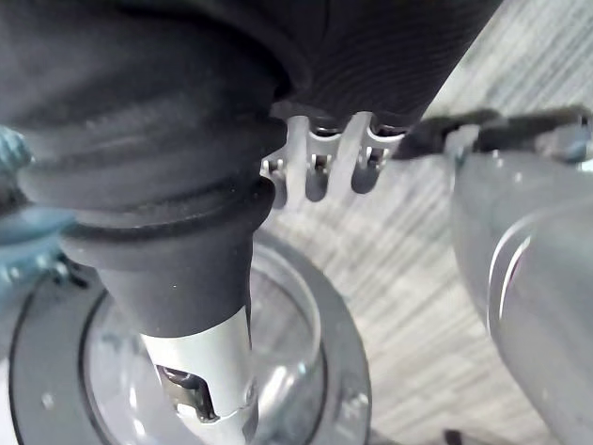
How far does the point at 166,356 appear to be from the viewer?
63 millimetres

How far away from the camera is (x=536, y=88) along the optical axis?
487 millimetres

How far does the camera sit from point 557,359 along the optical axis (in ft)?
0.45

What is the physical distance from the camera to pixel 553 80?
476 millimetres

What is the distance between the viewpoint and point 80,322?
0.30 meters

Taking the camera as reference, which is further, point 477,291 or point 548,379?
point 477,291

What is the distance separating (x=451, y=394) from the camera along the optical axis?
0.93m

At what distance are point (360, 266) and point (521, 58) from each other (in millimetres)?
521

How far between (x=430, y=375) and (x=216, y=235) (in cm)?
108.3

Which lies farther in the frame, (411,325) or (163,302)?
(411,325)

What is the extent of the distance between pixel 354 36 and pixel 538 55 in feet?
1.94

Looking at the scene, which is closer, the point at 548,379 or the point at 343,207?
the point at 548,379

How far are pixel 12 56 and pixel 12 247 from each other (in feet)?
1.10

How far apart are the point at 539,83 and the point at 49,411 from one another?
2.593 ft

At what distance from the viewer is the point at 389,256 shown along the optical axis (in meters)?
0.73

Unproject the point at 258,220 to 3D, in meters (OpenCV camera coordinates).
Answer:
(-0.009, 0.000, 0.065)

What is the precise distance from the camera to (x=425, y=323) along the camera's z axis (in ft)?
2.66

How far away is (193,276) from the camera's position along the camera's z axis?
0.185ft

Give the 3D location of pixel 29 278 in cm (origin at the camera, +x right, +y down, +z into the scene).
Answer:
(-27.9, 5.8, 28.7)

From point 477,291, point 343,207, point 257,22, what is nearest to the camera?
point 257,22

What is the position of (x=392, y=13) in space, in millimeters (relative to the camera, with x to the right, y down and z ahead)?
(21, -46, 65)

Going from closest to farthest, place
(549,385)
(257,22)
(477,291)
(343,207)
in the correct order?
1. (257,22)
2. (549,385)
3. (477,291)
4. (343,207)

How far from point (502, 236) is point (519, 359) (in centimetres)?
7.6
